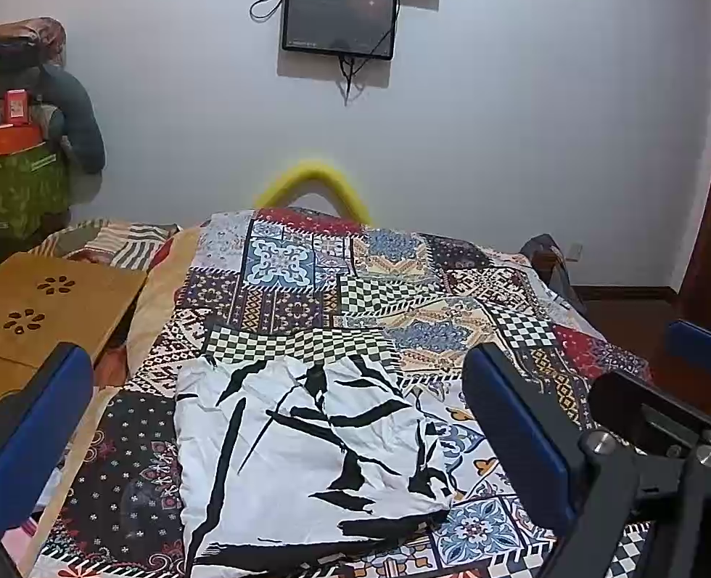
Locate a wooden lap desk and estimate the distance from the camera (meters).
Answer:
(16,333), 0.575 meters

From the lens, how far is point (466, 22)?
147.0cm

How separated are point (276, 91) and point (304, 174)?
337 millimetres

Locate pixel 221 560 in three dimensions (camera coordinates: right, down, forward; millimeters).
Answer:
(-86, 204, 274)

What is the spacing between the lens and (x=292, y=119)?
1574 mm

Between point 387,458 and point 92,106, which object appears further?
point 92,106

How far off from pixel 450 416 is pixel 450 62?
148.4cm

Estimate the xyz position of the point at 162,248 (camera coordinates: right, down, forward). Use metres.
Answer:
(-0.421, -0.082, 0.907)

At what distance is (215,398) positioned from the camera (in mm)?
438

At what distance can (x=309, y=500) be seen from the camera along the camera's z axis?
351mm

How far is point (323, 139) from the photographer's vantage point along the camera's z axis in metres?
1.625

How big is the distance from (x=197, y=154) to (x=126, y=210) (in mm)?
398

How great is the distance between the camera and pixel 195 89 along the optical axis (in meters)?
1.468

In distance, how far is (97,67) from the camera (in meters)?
1.356

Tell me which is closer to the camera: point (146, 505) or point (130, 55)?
point (146, 505)

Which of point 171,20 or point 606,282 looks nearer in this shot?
point 171,20

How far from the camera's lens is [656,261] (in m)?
2.155

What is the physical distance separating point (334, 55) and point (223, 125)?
1.652ft
